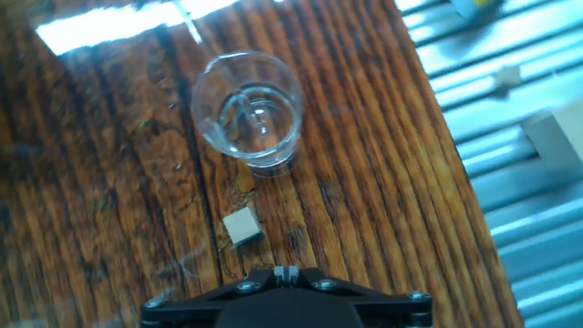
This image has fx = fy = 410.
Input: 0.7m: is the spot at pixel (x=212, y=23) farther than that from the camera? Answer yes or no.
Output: no
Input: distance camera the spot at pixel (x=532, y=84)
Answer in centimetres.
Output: Close to 45.8cm.
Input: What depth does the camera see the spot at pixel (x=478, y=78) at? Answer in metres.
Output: About 0.460m from the camera.
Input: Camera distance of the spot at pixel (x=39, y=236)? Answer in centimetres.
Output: Estimated at 44.5cm.
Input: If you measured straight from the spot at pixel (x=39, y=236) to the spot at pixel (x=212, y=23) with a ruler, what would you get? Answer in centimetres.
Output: Around 30.1cm, point to point.
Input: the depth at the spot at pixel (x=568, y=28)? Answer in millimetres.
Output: Depth: 465mm.
